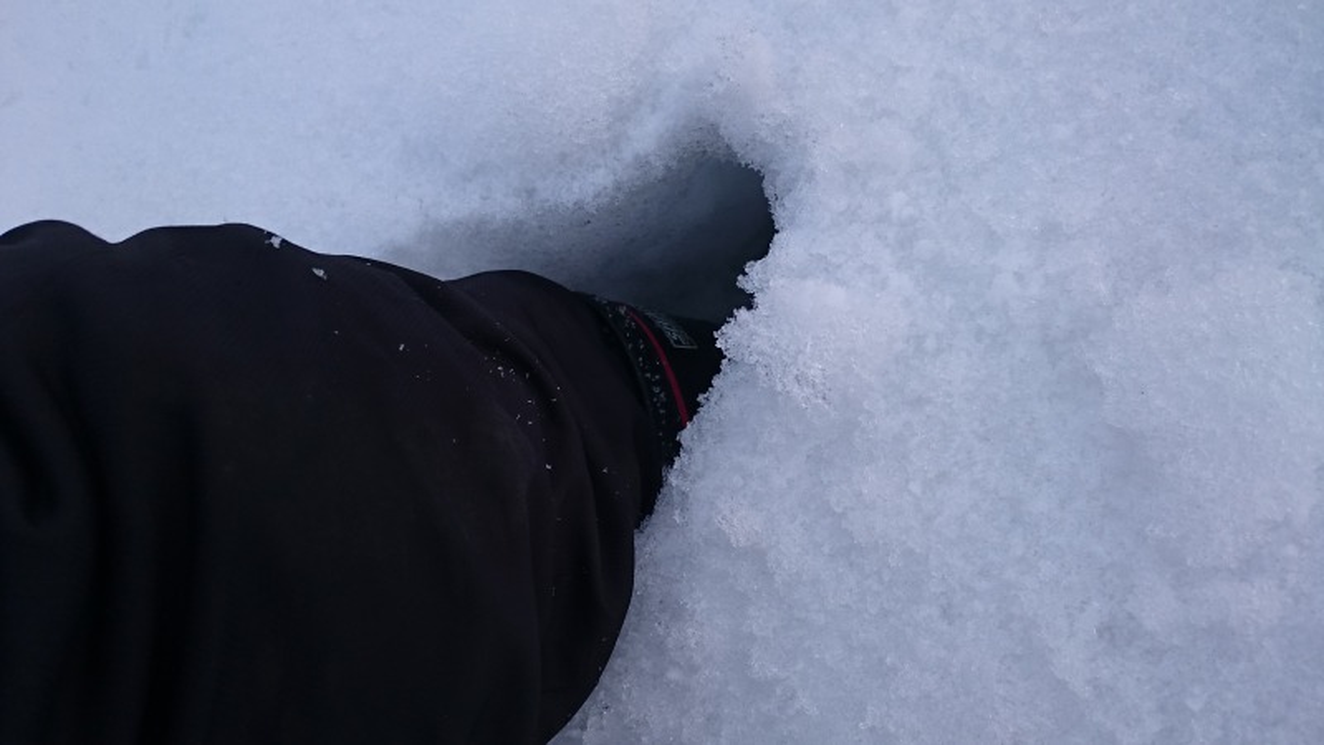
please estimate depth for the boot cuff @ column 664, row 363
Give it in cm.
Around 69.2 cm.
